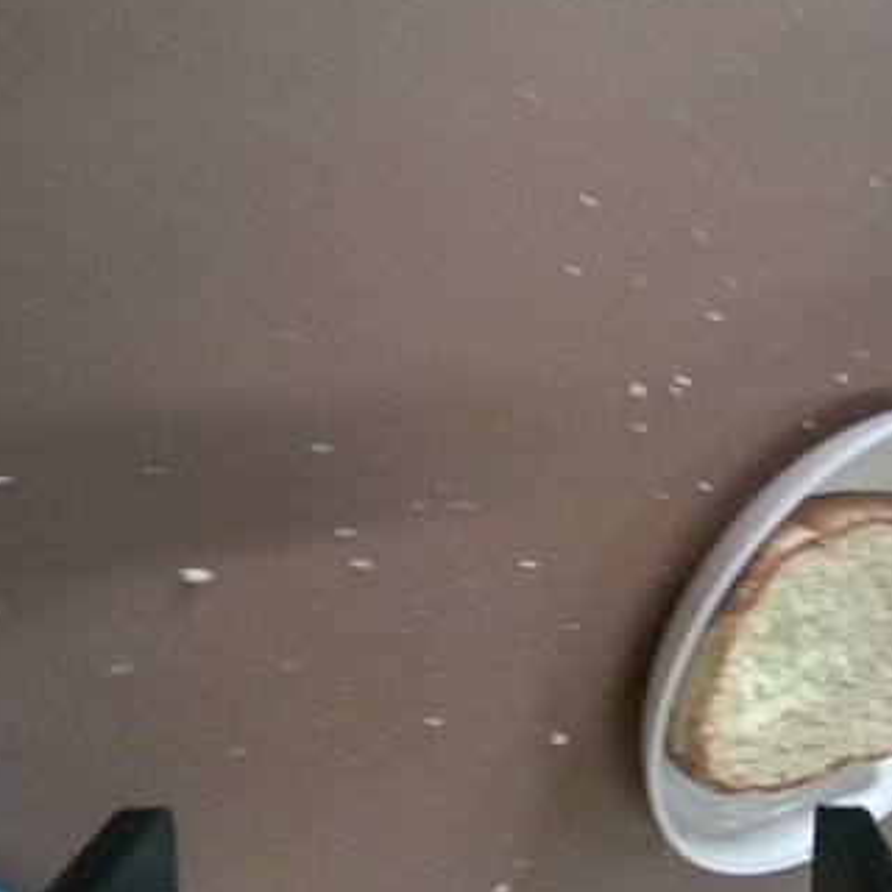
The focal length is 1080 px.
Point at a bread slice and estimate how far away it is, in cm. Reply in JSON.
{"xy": [815, 673], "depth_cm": 38.1}
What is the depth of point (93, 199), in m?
0.215
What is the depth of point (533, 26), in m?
0.250
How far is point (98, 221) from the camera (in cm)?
21.8
